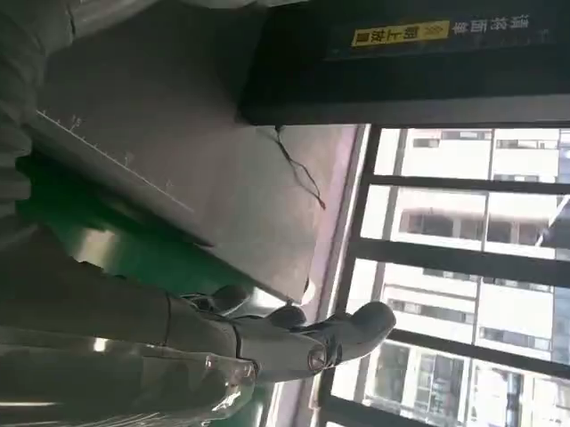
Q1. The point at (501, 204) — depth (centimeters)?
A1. 275.4

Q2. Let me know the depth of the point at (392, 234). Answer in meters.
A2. 2.998

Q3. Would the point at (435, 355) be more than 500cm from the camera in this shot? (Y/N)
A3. N

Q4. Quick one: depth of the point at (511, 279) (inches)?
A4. 99.1

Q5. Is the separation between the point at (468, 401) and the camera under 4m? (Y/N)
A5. Y

